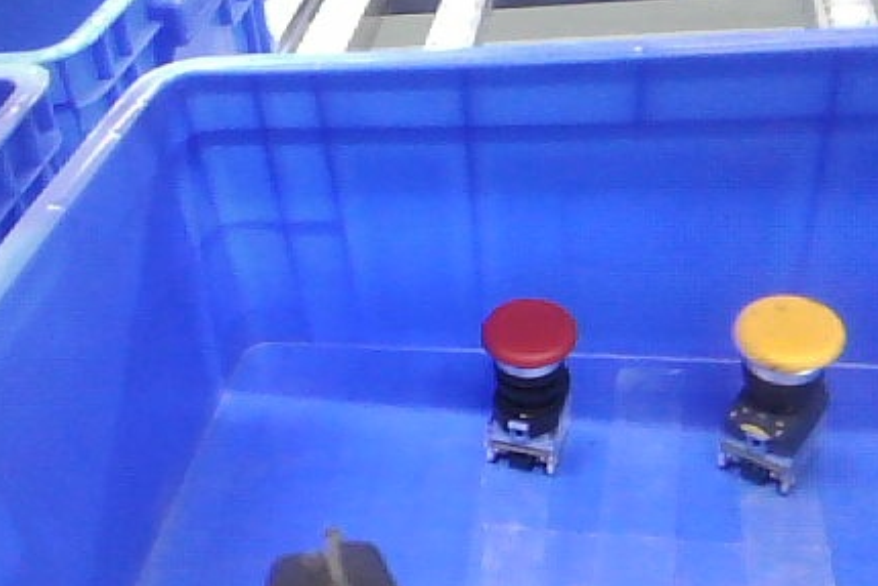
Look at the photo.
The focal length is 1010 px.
Suppose I mirror this picture across its vertical axis. Would the yellow button @ (791,332) then appear on the left or right?
Left
To push the yellow button @ (791,332) away from the red button @ (531,332), should I put my hand on the right or left side of the yellow button @ (791,332), as seen from the camera?
Left
